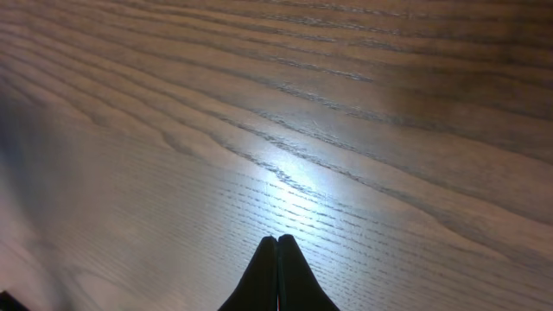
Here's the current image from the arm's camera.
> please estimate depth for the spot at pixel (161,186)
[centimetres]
Roughly 21.7 centimetres from the viewpoint.
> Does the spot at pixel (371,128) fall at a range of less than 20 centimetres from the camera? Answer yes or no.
yes
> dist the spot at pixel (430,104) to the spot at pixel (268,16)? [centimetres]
Straight line: 8.8 centimetres.
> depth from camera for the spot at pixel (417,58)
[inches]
That's 4.7 inches.
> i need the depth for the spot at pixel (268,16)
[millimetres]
I'd say 141 millimetres.
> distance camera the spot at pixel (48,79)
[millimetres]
That's 239 millimetres.
